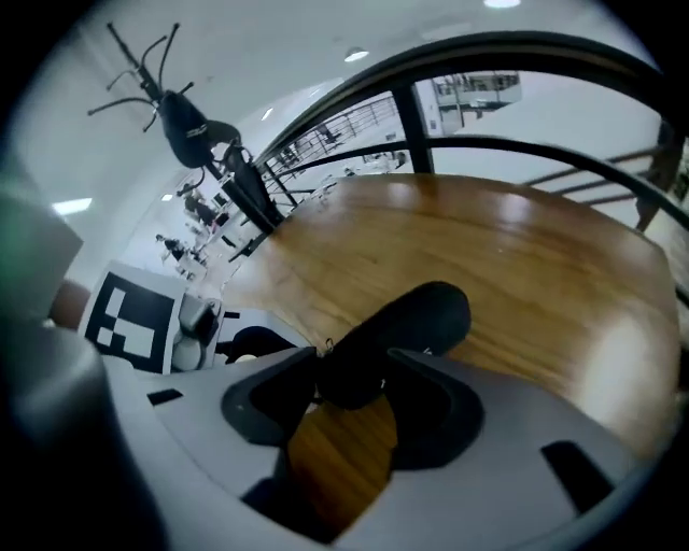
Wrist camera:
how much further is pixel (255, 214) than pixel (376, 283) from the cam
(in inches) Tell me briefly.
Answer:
In this image, pixel (255, 214) is behind pixel (376, 283) by roughly 12 inches.
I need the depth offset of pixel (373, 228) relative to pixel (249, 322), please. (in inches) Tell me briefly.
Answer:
With pixel (249, 322) set to zero depth, pixel (373, 228) sits at 7 inches.
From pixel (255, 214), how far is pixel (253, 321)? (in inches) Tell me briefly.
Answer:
The real-world distance between pixel (255, 214) and pixel (253, 321) is approximately 21 inches.
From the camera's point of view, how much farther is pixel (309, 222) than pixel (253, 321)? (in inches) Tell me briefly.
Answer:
The camera's distance to pixel (309, 222) is greater than its distance to pixel (253, 321) by 13 inches.
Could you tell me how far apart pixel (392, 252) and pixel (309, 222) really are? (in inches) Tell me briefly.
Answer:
Pixel (309, 222) lies at a distance from pixel (392, 252) of about 12 inches.
